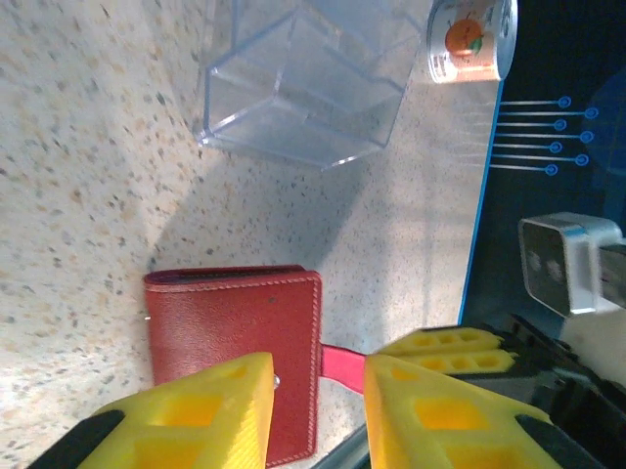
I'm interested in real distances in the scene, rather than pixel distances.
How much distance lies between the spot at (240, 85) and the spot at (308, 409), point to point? 6.5 inches.
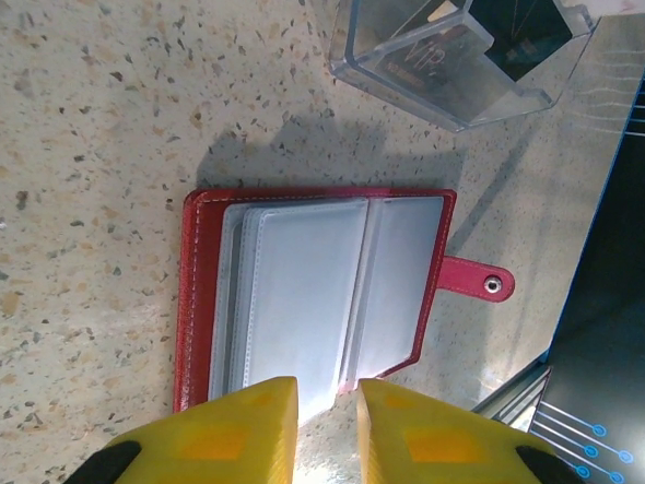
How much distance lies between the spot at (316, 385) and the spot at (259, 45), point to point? 5.1 inches.
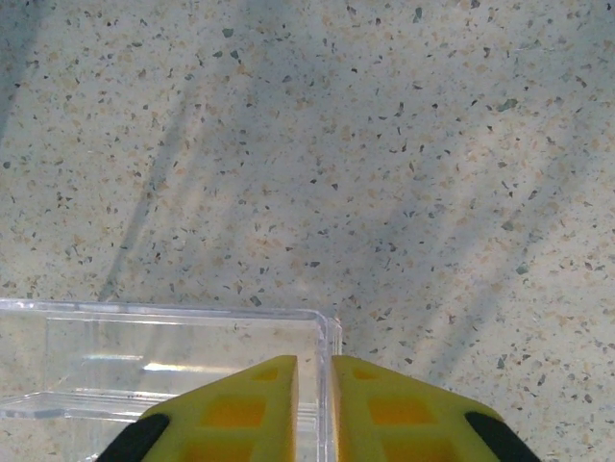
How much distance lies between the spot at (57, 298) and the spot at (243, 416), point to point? 5.2 inches.
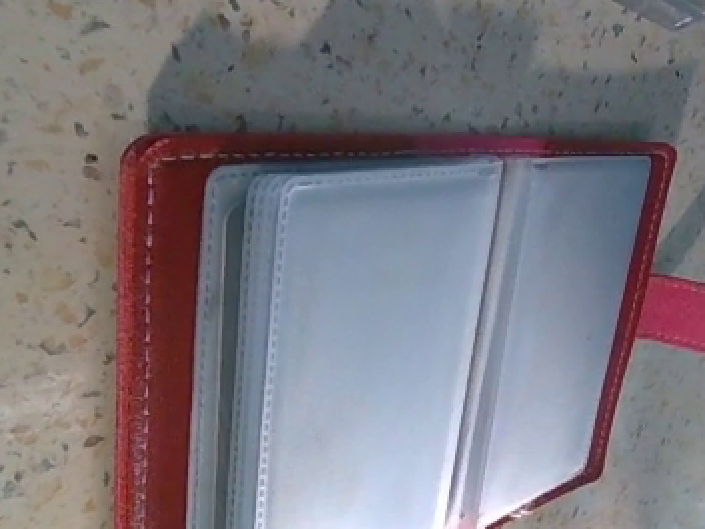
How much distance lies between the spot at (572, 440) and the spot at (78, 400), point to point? 5.7 inches.
